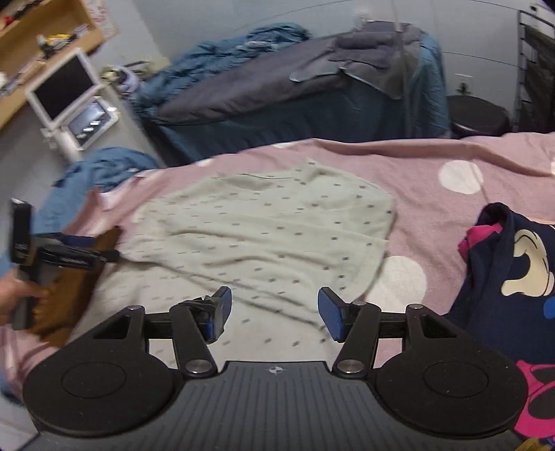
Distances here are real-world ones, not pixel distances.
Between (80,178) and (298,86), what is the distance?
76.5 cm

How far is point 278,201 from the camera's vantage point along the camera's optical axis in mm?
350

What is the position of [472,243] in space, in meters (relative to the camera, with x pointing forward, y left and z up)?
(0.182, -0.174, -0.015)

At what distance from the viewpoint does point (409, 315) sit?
0.255 feet

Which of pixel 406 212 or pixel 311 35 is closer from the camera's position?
pixel 406 212

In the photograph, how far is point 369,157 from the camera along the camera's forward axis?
0.355m

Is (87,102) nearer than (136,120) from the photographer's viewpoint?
Yes

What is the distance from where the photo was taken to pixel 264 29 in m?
1.138

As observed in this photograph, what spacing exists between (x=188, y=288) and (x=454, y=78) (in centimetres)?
137.0

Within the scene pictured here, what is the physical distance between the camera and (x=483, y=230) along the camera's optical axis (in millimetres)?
180

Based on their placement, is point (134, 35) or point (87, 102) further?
point (134, 35)

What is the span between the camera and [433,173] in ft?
0.973

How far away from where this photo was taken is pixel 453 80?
0.883 metres

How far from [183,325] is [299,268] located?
0.212m

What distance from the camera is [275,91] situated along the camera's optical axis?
75.1cm

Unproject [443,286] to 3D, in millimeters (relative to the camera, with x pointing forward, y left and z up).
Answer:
(209, -162, -58)

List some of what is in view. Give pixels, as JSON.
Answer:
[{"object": "navy cartoon-print garment", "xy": [503, 277]}]

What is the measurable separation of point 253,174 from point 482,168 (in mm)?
349
